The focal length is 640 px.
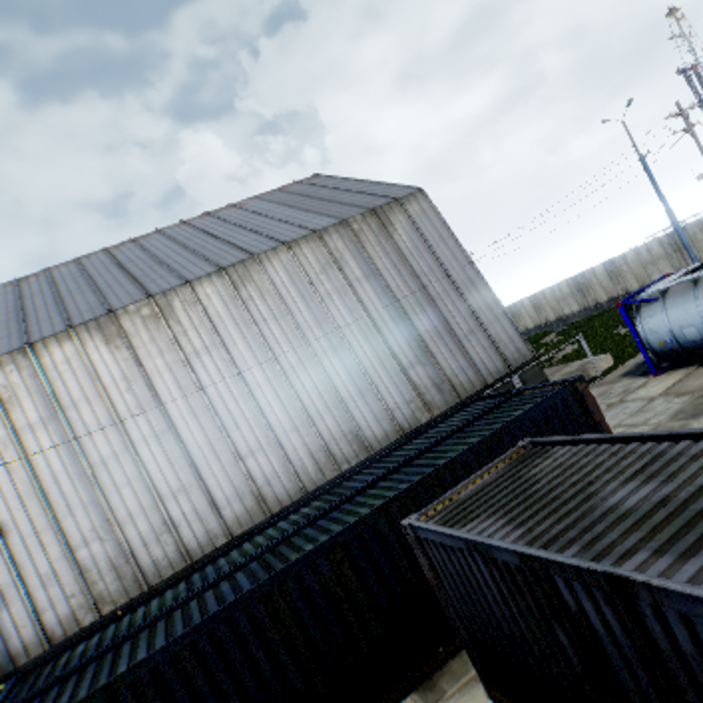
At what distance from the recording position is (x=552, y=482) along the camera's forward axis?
26.7 feet

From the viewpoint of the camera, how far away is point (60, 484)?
23.5m

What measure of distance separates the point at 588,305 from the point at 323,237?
2893 centimetres

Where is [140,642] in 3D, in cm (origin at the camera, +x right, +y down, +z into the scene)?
(-352, 497, 1209)

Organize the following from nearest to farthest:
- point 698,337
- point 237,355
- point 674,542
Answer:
point 674,542 < point 698,337 < point 237,355

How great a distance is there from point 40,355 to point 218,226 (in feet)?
41.3

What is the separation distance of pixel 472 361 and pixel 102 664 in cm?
1847

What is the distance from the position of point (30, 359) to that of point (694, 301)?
901 inches

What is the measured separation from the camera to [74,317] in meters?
26.4

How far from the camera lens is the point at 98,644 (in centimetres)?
1387

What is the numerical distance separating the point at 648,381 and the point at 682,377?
1.84m

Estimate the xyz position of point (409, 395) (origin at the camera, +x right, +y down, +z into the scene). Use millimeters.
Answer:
(2474, 1754, 26270)

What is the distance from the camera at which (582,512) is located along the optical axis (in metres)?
6.74

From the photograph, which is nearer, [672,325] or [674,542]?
[674,542]

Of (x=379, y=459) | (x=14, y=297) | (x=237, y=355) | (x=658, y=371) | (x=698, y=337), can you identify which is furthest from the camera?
(x=14, y=297)

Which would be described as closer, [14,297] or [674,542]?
[674,542]

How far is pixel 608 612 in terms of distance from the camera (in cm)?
538

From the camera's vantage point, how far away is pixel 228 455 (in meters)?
24.5

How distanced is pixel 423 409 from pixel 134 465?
1070 cm

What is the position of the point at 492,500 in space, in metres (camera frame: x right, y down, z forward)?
(1.99, 2.06, 8.81)

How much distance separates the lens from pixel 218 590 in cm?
1278

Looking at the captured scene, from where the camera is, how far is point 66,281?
32349mm
